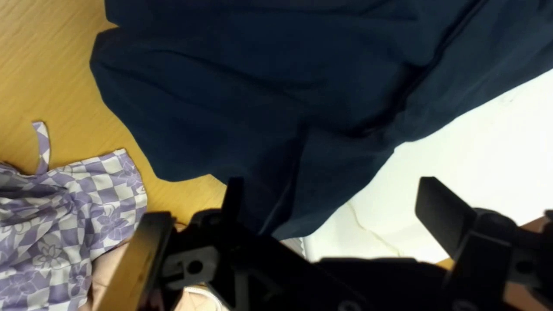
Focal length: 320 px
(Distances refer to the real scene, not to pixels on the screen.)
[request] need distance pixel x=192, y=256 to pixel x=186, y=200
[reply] I'd say 26 centimeters.
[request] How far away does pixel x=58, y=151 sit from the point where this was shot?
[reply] Roughly 28 centimeters.
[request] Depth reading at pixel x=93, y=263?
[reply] 30 centimeters or so.
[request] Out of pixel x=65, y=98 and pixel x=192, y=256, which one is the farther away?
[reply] I think pixel x=65, y=98.
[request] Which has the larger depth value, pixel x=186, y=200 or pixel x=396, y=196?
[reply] It would be pixel x=186, y=200.
